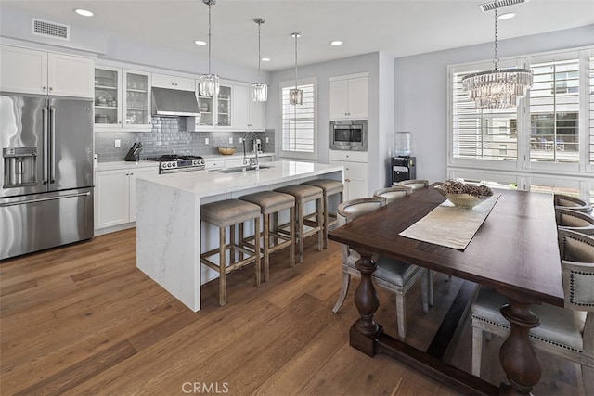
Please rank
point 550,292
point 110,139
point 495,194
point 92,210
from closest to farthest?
point 550,292 → point 495,194 → point 92,210 → point 110,139

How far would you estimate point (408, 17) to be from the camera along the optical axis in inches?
145

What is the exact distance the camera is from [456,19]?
374cm

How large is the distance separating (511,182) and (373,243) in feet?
12.5

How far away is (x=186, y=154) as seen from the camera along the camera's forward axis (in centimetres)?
593

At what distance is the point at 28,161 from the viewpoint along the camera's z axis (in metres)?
3.65

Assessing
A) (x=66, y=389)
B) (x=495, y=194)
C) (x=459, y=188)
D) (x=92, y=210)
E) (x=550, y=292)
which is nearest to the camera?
(x=550, y=292)

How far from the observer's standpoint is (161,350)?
2.12 metres

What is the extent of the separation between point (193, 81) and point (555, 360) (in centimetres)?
570

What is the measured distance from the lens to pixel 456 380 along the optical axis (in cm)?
173

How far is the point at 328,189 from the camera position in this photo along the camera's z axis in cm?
387

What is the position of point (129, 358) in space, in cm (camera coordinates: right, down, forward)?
(-103, 99, 204)

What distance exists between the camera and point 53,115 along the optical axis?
12.4 feet

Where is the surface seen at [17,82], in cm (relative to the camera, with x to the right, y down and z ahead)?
(-302, -125, 358)

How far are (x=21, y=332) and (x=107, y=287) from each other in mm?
714

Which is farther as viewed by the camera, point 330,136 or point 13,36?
point 330,136

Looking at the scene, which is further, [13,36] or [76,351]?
[13,36]

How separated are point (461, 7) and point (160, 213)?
3617mm

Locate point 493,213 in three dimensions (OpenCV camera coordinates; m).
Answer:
(1.46, 0.12, 2.47)

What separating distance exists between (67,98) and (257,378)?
391 cm

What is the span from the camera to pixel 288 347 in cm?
215

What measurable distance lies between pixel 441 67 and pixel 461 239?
4.10 meters

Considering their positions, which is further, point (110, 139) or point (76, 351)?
point (110, 139)
